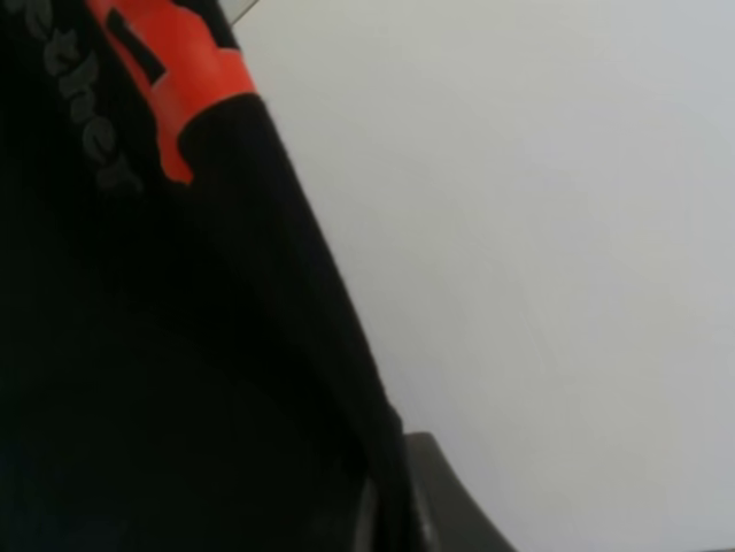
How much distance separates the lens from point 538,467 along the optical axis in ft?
1.46

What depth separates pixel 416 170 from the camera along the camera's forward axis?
1.428 feet

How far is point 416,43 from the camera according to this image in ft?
1.45

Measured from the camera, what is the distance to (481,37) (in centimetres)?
43.4

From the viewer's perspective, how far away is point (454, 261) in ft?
1.43

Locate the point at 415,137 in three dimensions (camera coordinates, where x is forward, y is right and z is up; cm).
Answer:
(43.8, 2.8, 8.8)

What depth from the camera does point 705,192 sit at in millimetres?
409

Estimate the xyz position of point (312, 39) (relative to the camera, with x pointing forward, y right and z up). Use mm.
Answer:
(460, -37, 156)

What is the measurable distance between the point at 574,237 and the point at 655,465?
5.75 inches

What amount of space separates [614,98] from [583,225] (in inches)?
3.03

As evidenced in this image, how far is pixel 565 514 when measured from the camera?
1.455ft

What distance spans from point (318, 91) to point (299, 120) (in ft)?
0.08

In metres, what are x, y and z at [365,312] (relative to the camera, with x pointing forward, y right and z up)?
(0.462, -0.003, -0.023)

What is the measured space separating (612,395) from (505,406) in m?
0.07

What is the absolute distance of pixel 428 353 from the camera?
1.492ft

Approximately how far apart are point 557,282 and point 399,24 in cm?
19.0

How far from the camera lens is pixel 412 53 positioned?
444 millimetres

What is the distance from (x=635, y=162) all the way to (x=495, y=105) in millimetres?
90
